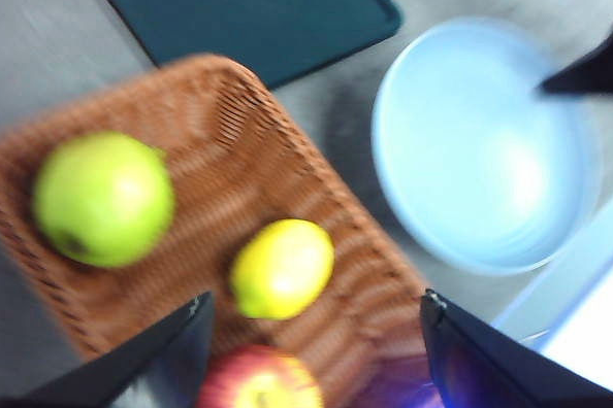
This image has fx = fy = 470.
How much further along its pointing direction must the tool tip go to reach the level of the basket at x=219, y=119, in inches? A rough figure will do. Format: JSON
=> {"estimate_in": 10}
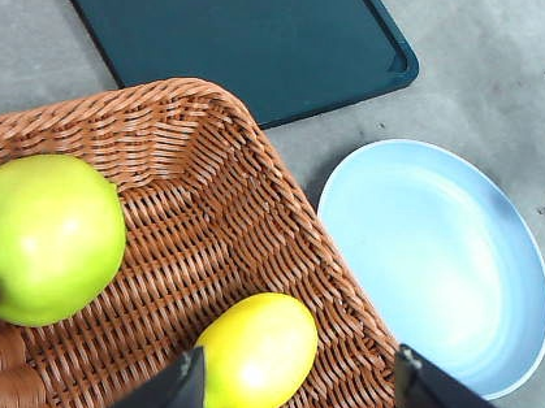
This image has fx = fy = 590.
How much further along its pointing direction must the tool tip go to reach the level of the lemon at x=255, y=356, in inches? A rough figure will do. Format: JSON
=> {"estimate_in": 5}
